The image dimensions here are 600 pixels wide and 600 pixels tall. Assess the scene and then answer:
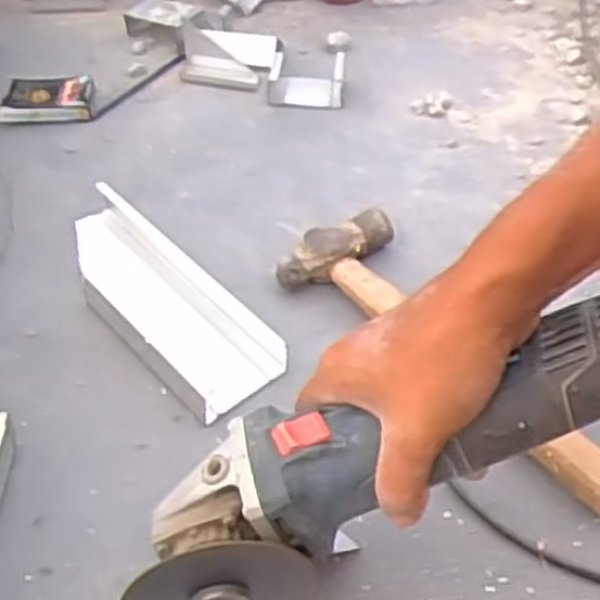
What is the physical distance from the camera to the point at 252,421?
1.476 feet

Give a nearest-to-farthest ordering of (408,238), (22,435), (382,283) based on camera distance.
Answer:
(22,435), (382,283), (408,238)

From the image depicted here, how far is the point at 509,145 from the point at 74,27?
1.736 feet

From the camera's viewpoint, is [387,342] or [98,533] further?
[98,533]

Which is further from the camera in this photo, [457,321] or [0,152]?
[0,152]

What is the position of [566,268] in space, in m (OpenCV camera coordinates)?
(0.117, -0.014, 0.381)

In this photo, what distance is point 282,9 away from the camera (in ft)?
3.466

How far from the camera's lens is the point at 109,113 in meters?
0.870

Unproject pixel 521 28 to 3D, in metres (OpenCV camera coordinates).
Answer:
(0.269, -0.329, 1.039)

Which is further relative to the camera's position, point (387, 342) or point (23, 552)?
point (23, 552)

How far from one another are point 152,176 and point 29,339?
0.693 feet

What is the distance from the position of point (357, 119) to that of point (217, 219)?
0.219 meters

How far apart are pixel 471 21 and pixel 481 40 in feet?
0.152

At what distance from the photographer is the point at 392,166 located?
82.6cm

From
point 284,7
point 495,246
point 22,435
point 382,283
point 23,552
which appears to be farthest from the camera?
point 284,7

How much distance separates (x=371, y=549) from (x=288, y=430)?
139 mm

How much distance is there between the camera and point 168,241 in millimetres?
721

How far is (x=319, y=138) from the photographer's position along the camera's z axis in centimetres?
86.3

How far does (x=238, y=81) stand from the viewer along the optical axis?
36.38 inches

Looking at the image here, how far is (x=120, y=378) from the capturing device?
0.631 metres

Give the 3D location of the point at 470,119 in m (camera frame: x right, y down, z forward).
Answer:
(0.176, -0.186, 0.888)

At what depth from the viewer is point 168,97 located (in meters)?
0.906

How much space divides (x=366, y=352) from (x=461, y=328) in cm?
5.3
